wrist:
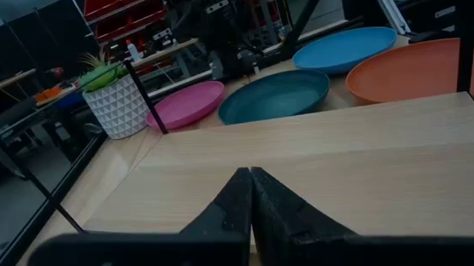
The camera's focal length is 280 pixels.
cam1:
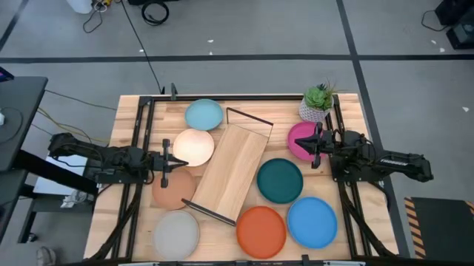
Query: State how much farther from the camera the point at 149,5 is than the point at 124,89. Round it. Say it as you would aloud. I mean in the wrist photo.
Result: Two hundred fifty-eight centimetres.
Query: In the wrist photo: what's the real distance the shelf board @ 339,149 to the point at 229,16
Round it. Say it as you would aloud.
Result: Thirty-seven centimetres.
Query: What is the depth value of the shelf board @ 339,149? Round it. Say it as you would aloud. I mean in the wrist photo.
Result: Twenty-nine centimetres.
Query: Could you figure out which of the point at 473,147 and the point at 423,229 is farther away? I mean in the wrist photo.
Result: The point at 473,147.
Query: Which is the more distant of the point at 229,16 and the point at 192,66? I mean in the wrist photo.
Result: The point at 192,66.
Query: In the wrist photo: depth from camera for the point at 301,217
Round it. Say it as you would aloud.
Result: Seven centimetres.
